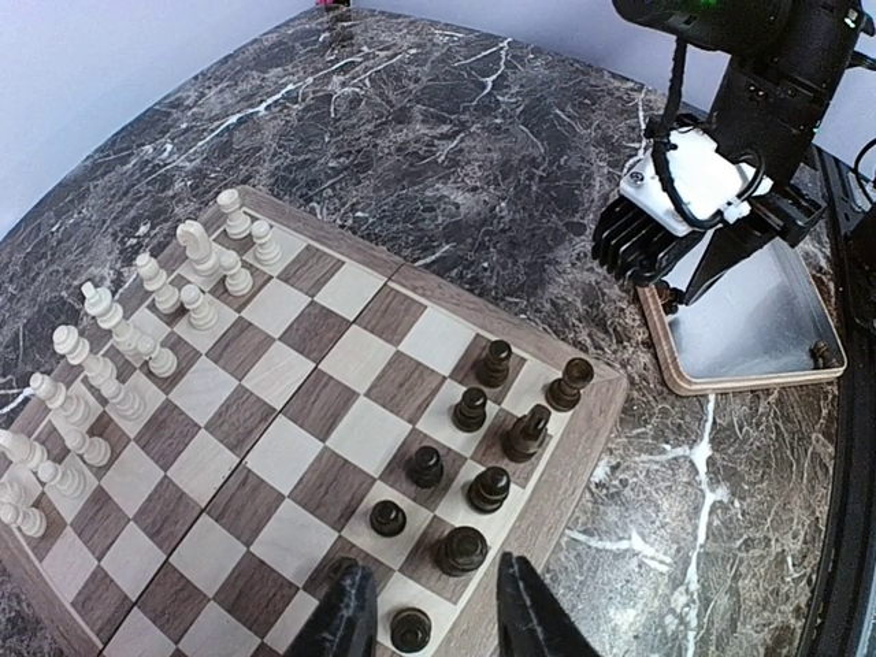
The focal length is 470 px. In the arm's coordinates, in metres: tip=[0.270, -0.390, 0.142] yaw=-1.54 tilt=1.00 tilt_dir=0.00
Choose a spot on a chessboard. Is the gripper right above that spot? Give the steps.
Chessboard: at (199, 544)
Spot straight below the gripper: (427, 591)
Error right in the image ≈ -0.105 m
Error up in the image ≈ 0.014 m
Image right, in the arm's axes = (cos(yaw), sin(yaw)) = (cos(-1.54), sin(-1.54)) = (0.031, -1.000)
Image up, in the arm's axes = (-sin(yaw), cos(yaw)) = (1.000, 0.031)
Move = error right × image right + error up × image up = -0.105 × (0.031, -1.000) + 0.014 × (1.000, 0.031) = (0.011, 0.105) m
New position = tip + move = (0.270, -0.390) + (0.011, 0.105) = (0.281, -0.285) m
Distance to move = √(0.011² + 0.105²) = 0.106 m
Lined up (within 0.02 m)? 0.106 ≥ 0.02, so no
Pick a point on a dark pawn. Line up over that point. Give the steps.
Dark pawn: at (487, 489)
Spot straight below the gripper: (427, 591)
Error right in the image ≈ 0.022 m
Error up in the image ≈ 0.036 m
Image right, in the arm's axes = (cos(yaw), sin(yaw)) = (cos(-1.54), sin(-1.54)) = (0.031, -1.000)
Image up, in the arm's axes = (-sin(yaw), cos(yaw)) = (1.000, 0.031)
Move = error right × image right + error up × image up = 0.022 × (0.031, -1.000) + 0.036 × (1.000, 0.031) = (0.037, -0.021) m
New position = tip + move = (0.270, -0.390) + (0.037, -0.021) = (0.307, -0.411) m
Distance to move = √(0.037² + (-0.021)²) = 0.043 m
Already lined up (within 0.02 m)? 0.043 ≥ 0.02, so no
